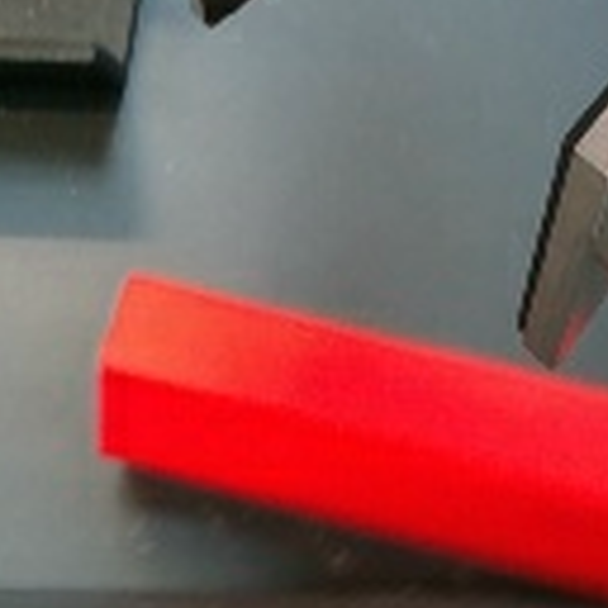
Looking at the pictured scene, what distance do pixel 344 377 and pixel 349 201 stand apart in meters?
0.08

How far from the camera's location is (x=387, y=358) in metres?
0.19

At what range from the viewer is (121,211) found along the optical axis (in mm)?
252

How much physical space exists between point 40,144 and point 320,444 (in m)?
0.14

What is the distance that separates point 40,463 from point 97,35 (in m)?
0.13

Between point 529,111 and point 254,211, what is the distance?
0.360 ft

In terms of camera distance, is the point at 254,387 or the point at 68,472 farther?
the point at 68,472

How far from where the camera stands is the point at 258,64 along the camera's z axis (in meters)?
0.28

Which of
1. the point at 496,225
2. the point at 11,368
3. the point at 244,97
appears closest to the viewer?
the point at 11,368

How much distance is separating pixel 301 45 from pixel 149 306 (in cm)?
12.9

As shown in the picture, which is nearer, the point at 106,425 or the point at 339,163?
the point at 106,425

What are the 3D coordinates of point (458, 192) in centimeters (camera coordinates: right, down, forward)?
(5.5, -3.0, 25.9)

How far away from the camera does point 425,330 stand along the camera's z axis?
0.768ft

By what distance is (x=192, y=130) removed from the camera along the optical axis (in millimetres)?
269

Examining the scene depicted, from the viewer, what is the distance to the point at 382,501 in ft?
0.60

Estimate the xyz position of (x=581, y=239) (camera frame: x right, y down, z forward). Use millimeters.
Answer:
(43, -8, 113)

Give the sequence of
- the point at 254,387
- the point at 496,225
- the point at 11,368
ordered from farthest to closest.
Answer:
the point at 496,225 > the point at 11,368 > the point at 254,387

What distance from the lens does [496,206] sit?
0.840ft

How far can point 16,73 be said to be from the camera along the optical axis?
26.1 centimetres

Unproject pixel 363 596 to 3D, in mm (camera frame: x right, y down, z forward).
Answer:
(15, 55, 186)

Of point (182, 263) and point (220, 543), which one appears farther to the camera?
point (182, 263)

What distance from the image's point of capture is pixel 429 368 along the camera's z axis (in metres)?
0.19

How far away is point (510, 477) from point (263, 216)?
0.370 feet
